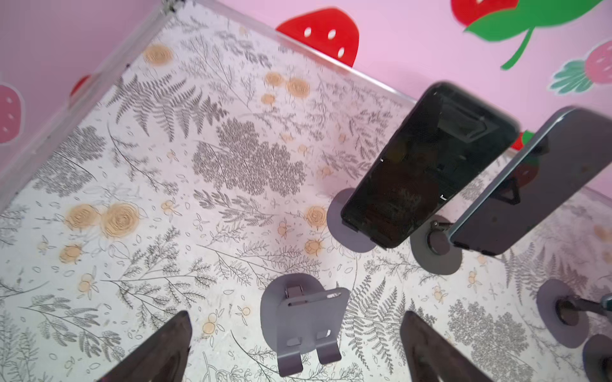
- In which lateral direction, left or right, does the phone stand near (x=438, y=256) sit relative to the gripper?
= right
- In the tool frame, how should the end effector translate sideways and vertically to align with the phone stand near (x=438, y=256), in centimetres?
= right: 20.6 and down: 11.8
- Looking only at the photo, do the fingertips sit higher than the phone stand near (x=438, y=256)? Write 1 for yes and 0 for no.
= 0
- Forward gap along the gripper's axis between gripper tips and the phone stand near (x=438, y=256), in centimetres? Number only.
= 17.7
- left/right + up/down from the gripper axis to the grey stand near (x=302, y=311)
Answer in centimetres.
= right: 0.6 and down: 5.9
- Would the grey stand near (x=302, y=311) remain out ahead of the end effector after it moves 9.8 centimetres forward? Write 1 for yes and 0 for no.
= 0
